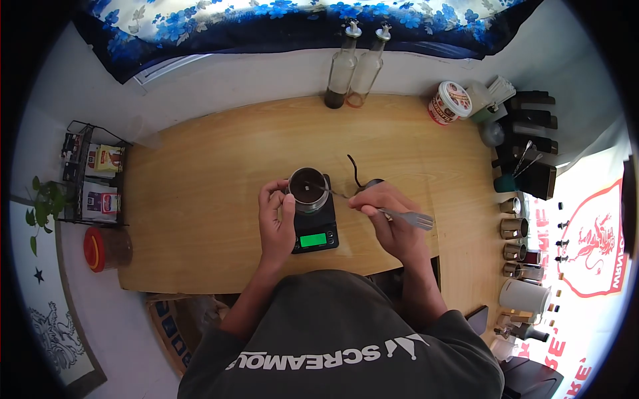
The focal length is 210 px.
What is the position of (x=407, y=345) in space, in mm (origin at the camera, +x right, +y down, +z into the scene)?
(98, 164, 187)

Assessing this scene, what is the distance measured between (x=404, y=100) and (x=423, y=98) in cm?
8.6

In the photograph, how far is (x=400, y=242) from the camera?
0.806ft

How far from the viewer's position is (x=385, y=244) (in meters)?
0.262

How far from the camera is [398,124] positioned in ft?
1.944

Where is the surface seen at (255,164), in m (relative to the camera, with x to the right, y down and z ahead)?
(-0.191, -0.118, 0.536)

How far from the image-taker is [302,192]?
0.366 meters

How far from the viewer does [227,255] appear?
0.502 meters

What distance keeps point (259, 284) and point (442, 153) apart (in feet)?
2.166

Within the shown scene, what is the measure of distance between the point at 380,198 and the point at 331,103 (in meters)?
0.442

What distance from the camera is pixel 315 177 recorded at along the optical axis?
353 mm

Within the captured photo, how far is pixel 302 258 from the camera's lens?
1.642ft

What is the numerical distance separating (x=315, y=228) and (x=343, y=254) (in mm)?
100

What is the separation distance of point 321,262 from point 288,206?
233 mm

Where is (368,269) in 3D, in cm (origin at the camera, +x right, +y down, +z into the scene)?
(11.7, 16.6, 52.1)

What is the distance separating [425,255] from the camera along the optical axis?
270mm

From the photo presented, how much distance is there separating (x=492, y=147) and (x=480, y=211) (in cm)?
30.0

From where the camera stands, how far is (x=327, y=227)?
525 millimetres
